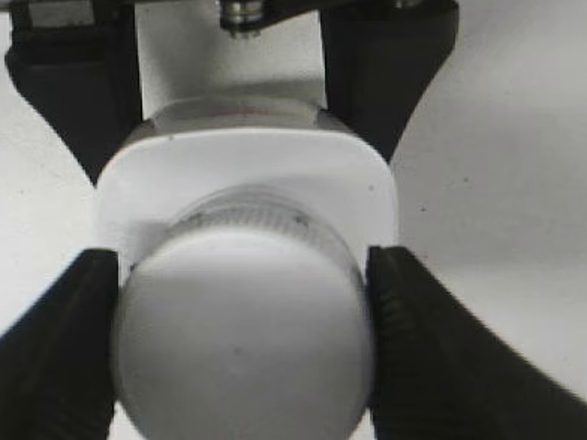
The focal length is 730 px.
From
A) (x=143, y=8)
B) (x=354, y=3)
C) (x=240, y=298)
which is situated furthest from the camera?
(x=143, y=8)

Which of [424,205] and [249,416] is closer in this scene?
[249,416]

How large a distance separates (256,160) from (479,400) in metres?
0.057

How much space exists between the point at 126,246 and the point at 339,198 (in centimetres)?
3.9

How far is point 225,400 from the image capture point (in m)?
0.106

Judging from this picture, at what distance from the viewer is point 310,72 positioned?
0.749 feet

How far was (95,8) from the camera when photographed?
0.514ft

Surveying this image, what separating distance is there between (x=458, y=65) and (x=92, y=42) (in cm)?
12.1

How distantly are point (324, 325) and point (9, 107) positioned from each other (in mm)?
168

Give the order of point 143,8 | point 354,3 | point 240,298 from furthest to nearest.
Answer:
point 143,8 > point 354,3 > point 240,298

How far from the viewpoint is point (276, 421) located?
0.106 metres

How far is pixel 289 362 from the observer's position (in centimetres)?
10.4

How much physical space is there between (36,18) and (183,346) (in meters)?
0.089

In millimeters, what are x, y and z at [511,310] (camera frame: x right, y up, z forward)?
(69, -28, 244)

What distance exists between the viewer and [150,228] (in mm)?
128

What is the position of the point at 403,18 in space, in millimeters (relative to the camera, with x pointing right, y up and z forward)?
(23, 42, 153)

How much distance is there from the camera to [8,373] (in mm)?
82

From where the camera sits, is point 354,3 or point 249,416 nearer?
point 249,416

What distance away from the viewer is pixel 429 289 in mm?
103

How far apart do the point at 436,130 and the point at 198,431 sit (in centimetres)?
14.9

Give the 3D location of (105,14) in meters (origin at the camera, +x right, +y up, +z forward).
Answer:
(-0.042, 0.046, 0.158)

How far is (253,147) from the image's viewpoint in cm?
12.2

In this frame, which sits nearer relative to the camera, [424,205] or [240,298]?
[240,298]
